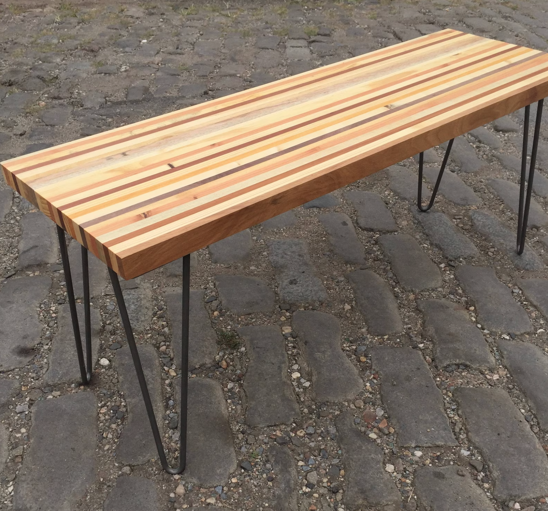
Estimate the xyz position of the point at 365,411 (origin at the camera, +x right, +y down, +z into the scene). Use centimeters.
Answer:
(32, 54, 211)

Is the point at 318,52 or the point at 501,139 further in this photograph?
the point at 318,52

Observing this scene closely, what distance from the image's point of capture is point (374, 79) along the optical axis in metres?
2.34

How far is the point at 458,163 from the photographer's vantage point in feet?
11.9

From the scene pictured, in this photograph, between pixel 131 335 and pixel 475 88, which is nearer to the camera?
pixel 131 335

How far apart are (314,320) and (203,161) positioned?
0.98 m

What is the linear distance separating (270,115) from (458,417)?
1.21 m

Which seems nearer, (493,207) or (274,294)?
(274,294)

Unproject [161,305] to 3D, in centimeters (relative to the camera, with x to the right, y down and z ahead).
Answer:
(-47, 21, 255)

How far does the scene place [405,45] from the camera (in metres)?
2.72

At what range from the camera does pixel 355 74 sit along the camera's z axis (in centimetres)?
240

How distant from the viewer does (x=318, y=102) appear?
6.99 ft

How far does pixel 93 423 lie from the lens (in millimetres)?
2029

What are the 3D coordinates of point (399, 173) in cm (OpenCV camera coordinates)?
(73, -47, 353)

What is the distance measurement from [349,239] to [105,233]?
1.73m

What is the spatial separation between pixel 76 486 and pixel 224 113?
1.28m

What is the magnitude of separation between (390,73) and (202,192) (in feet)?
3.84

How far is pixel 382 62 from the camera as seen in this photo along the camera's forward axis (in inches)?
98.8

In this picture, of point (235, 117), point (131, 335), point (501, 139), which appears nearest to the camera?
point (131, 335)

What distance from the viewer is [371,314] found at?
8.29ft

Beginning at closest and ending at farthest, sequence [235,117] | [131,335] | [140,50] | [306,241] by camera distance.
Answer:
[131,335] → [235,117] → [306,241] → [140,50]

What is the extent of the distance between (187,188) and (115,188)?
19cm

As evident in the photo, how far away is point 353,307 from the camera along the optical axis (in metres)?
2.56
